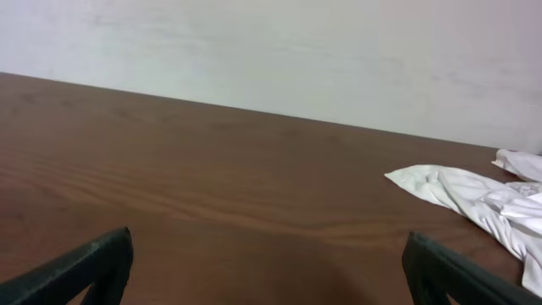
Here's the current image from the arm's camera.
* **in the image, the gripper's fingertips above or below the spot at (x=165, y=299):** above
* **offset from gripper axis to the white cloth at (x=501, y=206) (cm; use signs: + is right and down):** 31.8, 15.2
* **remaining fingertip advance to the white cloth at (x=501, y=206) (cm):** 23.8
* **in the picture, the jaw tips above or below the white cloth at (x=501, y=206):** below
